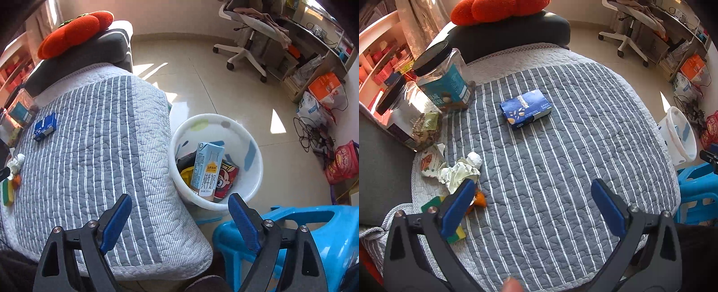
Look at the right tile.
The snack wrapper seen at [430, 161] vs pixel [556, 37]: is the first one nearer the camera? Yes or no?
yes
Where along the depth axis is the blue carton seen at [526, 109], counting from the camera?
about 26.5 cm
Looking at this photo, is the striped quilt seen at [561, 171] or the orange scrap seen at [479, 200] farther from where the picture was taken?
the striped quilt
